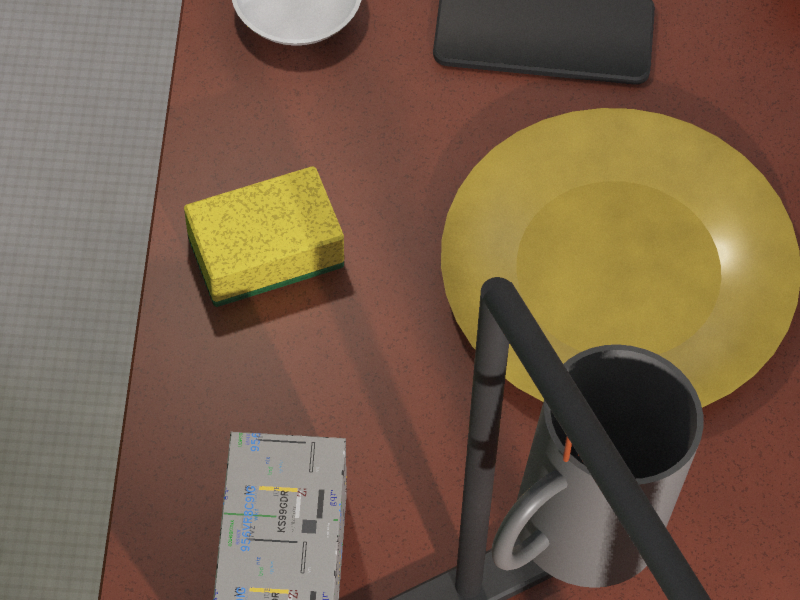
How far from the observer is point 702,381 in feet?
4.815

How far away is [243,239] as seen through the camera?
4.866ft

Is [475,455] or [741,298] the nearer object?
[475,455]

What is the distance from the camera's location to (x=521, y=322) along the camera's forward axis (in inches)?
42.23

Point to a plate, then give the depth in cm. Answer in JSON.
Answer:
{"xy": [628, 244], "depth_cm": 152.5}

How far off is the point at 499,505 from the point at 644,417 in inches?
11.00

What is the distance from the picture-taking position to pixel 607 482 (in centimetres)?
103.7

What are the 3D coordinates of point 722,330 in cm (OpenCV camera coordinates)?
(20.3, 1.9, 149.1)

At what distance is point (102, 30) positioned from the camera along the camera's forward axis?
269.3 centimetres

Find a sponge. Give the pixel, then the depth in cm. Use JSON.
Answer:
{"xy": [264, 236], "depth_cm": 148.4}

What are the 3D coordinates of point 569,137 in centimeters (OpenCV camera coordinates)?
(11.1, -10.6, 155.3)

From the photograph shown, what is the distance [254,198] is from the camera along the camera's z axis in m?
1.498

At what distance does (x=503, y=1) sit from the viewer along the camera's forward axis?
1.611 m

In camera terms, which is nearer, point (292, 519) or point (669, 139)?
point (292, 519)

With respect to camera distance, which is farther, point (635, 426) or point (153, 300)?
point (153, 300)

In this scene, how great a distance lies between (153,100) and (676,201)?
1.206m

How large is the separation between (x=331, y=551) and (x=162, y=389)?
19.5 cm

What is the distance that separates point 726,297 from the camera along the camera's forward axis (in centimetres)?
150.5

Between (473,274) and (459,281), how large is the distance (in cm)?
1.1
